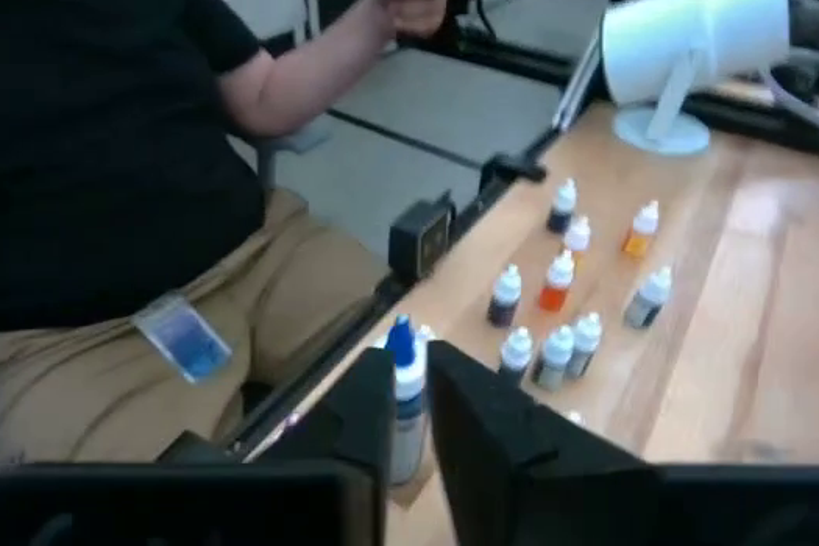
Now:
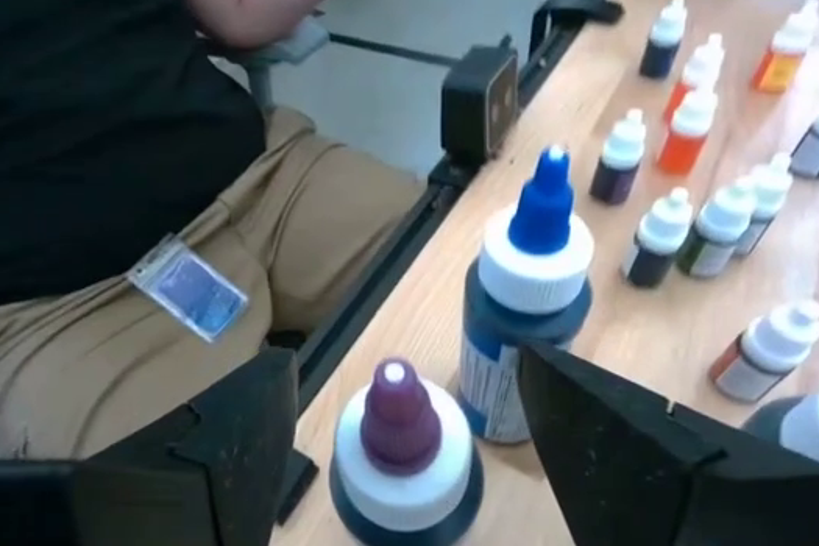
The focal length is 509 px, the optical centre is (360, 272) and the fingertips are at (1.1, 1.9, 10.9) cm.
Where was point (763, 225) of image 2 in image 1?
[585, 359]
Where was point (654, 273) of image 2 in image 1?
[510, 382]
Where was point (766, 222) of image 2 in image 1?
[587, 357]
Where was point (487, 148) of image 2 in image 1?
[418, 273]
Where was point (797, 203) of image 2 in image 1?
[624, 345]
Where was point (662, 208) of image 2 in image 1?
[514, 340]
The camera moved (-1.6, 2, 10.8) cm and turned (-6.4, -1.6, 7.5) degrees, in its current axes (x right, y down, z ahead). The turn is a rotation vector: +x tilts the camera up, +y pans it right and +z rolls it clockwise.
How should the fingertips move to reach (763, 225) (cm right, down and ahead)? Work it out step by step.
Same point in image 1: (585, 359)
Lens distortion: small
Corrected for the turn = (585, 359) rotated by (6.4, 1.6, -7.5) degrees = (606, 271)
Disparity in x = 606 - 763 = -157 px
Pixels from centre = 606 - 360 = 246 px
Depth = (focal length * move right - pixels from centre * move ahead) / disparity = (509 * (-1.6) - 246 * 10.8) / (-157) = (-814.4 - 2656.8) / (-157) = -3471.2 / (-157) = 22.1 cm
Right of the camera ~ 17.7 cm
Down from the camera ~ -2.1 cm
From the fingertips = (right, down, depth) - fingertips = (17.7, -2.1, 22.1) - (1.1, 1.9, 10.9) = (16.6, -4.0, 11.2) cm
Between the fingers? no
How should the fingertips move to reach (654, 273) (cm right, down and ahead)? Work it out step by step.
Same point in image 1: (510, 382)
Lens distortion: small
Corrected for the turn = (510, 382) rotated by (6.4, 1.6, -7.5) degrees = (532, 303)
Disparity in x = 532 - 654 = -122 px
Pixels from centre = 532 - 360 = 172 px
Depth = (focal length * move right - pixels from centre * move ahead) / disparity = (509 * (-1.6) - 172 * 10.8) / (-122) = (-814.4 - 1857.6) / (-122) = -2672 / (-122) = 21.9 cm
Right of the camera = (x - centre x) * depth / focal length = (654 - 360) * 21.9 / 509 = 12.6 cm
Down from the camera = (y - centre y) * depth / focal length = (273 - 272) * 21.9 / 509 = 0.0 cm
From the fingertips = (right, down, depth) - fingertips = (12.6, 0.0, 21.9) - (1.1, 1.9, 10.9) = (11.5, -1.9, 11.0) cm
Between the fingers? no
